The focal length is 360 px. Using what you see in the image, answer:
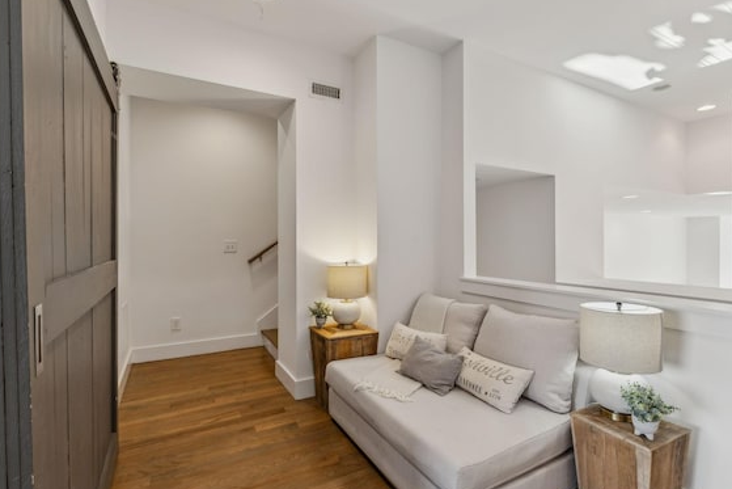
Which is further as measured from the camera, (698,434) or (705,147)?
(705,147)

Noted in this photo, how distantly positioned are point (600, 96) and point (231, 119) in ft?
14.0

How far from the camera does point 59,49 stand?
1074 mm

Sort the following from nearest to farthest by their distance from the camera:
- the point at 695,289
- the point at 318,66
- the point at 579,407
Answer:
the point at 579,407 < the point at 695,289 < the point at 318,66

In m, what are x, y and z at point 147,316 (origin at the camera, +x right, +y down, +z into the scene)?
(-2.33, 0.77, 3.98)

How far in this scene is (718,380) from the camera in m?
1.66

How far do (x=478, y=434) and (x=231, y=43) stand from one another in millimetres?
3178

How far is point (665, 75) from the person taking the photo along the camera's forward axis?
359 cm

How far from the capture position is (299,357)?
10.2 feet

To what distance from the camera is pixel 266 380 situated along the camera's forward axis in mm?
3425

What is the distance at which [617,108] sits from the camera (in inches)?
164

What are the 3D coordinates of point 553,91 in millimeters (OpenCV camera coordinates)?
(1915, -1564, 3637)

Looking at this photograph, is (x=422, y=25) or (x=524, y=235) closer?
(x=422, y=25)

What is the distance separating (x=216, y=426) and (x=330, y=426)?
0.80 meters

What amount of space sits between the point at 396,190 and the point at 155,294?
113 inches

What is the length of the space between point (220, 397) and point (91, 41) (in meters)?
2.64

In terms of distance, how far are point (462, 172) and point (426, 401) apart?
187 centimetres

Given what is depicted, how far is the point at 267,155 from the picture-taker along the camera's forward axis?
15.2 feet

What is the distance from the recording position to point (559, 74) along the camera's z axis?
3.63m

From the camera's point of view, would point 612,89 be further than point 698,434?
Yes

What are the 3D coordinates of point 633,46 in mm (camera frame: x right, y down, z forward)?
(2326, -1720, 3072)

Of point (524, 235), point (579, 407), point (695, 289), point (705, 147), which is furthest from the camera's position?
point (705, 147)

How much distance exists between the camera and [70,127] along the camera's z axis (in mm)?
1185
